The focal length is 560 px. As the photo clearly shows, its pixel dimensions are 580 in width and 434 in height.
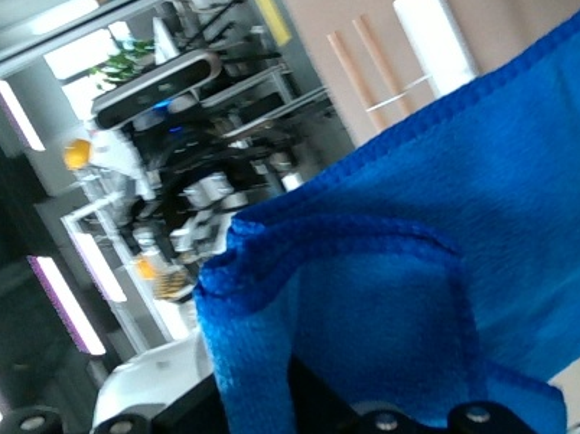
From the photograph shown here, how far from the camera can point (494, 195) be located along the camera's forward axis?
0.159 metres

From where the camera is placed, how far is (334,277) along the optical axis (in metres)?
0.141

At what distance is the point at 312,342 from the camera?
14.4cm

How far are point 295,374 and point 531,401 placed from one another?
0.076 meters

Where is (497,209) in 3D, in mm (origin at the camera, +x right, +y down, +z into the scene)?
(60, -2, 160)

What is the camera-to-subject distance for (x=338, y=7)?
102.0 centimetres

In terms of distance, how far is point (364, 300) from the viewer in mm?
144

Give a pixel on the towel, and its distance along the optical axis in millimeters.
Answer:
[502,242], 162 millimeters

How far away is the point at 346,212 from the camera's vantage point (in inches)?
5.95

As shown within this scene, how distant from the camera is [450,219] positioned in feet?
0.517

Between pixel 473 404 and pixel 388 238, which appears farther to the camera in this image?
pixel 388 238

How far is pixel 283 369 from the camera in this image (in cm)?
12.5

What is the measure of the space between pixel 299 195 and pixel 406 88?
0.811 metres

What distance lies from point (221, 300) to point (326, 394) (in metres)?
0.035

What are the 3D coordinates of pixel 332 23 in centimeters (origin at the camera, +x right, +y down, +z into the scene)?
(8.5, -38.5, 108.2)

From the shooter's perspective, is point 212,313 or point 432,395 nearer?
point 212,313

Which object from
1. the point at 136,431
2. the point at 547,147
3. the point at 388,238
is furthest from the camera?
the point at 547,147
